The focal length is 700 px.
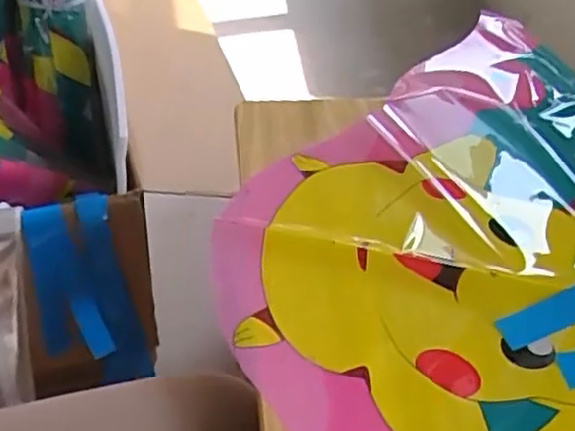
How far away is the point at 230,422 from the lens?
0.505 m

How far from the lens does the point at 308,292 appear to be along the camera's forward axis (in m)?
0.537

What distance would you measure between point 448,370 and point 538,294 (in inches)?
3.82

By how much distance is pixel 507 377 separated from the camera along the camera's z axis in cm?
48.6

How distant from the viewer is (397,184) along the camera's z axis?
604mm

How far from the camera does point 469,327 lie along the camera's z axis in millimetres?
507

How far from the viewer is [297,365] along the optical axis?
1.573ft

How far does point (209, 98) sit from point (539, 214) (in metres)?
0.599

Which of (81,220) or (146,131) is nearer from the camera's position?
(81,220)

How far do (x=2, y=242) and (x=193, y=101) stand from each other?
402 mm

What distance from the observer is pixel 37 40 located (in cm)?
99.4

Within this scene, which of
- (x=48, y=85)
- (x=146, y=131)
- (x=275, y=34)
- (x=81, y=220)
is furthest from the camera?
(x=275, y=34)

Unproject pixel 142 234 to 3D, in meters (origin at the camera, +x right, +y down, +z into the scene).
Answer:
(-0.168, 0.021, 0.813)

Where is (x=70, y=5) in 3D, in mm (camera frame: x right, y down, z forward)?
(-300, -291, 959)

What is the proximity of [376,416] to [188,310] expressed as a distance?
2.638ft

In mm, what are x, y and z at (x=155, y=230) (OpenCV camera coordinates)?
(-232, 25, 1240)

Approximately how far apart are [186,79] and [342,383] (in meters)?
0.696

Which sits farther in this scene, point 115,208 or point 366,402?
point 115,208

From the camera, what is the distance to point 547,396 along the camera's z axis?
475 mm

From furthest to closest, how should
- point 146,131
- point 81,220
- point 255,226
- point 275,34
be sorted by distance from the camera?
point 275,34 → point 146,131 → point 81,220 → point 255,226

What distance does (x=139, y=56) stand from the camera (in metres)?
1.072

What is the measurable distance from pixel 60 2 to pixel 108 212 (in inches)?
13.89

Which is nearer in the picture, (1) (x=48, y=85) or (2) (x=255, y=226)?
(2) (x=255, y=226)
